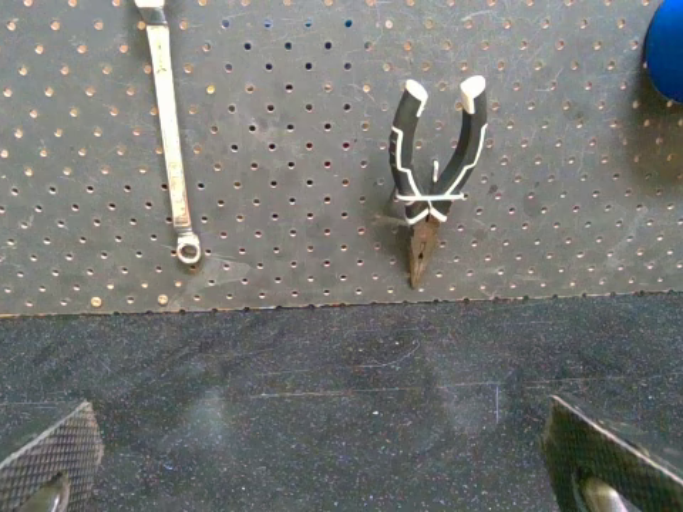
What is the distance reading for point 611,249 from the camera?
1.280 ft

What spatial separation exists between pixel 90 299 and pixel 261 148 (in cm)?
18.2

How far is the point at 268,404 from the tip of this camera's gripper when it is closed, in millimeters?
204

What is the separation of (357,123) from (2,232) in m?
0.269

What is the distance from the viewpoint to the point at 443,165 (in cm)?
34.0

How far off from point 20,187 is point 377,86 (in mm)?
257

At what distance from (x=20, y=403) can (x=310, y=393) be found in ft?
0.609

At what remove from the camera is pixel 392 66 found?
306mm

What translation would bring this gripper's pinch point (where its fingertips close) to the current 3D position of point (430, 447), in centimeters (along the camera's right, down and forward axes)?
(5.7, 7.4, 17.2)

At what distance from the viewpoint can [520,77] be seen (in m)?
0.320

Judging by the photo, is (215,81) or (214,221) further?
(214,221)

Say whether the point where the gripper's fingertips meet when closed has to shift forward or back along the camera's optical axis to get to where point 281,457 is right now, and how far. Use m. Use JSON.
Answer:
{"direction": "forward", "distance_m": 0.161}

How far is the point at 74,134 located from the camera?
296 millimetres

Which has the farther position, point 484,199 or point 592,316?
point 592,316

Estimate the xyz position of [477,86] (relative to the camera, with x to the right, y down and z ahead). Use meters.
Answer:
(0.079, -0.100, 0.276)

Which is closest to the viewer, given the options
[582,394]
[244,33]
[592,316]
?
[244,33]

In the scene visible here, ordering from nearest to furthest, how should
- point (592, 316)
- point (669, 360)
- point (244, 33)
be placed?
point (244, 33) → point (669, 360) → point (592, 316)

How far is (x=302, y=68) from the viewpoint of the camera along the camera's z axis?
298mm

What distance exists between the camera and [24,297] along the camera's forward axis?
34.2 centimetres

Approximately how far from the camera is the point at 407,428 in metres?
0.279

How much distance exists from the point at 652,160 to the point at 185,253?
358 millimetres

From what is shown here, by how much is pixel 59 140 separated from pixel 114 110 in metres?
0.045

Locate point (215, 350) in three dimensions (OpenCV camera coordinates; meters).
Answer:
(-0.091, 0.068, 0.328)

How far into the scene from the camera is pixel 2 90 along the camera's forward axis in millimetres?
280

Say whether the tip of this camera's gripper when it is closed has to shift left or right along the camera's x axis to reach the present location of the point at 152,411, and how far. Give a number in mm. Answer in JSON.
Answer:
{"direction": "left", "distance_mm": 111}

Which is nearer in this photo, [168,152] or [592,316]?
[168,152]

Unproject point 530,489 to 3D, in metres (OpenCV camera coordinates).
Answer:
(0.099, 0.124, 0.249)
